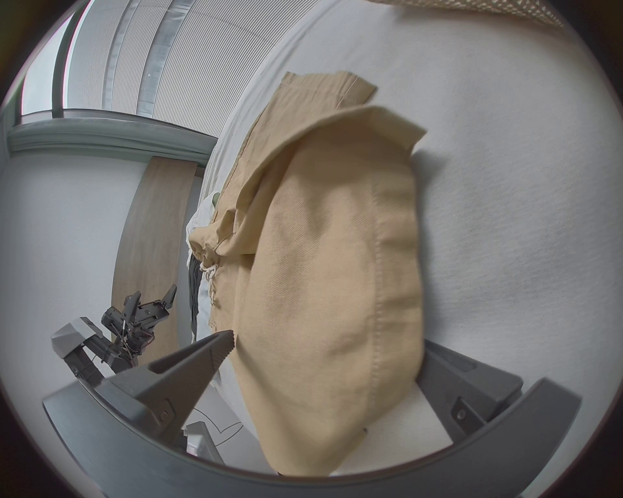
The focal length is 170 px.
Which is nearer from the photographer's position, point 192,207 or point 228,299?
point 228,299

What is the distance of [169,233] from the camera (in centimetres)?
85.8

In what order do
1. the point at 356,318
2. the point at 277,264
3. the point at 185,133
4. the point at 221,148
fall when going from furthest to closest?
the point at 185,133, the point at 221,148, the point at 277,264, the point at 356,318

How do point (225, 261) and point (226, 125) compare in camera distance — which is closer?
point (225, 261)

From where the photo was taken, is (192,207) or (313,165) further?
(192,207)

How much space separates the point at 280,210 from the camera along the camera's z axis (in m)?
0.08

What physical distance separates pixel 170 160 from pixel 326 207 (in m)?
1.61

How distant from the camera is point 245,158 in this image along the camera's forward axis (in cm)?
28.3

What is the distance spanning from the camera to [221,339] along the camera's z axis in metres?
0.07

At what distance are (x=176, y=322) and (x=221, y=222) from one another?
934 mm

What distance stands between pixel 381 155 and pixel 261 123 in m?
0.27

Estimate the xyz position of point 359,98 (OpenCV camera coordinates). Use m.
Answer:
(0.035, -0.110, 0.094)

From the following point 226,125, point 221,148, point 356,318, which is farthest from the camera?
point 226,125

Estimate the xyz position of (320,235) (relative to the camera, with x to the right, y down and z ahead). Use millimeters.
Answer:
(4, -6, 72)

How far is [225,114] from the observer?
90.6 cm

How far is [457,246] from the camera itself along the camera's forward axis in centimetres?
5.5

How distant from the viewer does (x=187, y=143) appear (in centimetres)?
94.0

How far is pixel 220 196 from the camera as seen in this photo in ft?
1.27

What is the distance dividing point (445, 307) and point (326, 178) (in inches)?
2.97

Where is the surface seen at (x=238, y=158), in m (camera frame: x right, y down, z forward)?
(-0.159, -0.198, 0.321)

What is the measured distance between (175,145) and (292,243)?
1506 millimetres

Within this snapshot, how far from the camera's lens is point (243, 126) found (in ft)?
1.18

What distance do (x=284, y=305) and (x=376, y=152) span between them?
0.08 metres
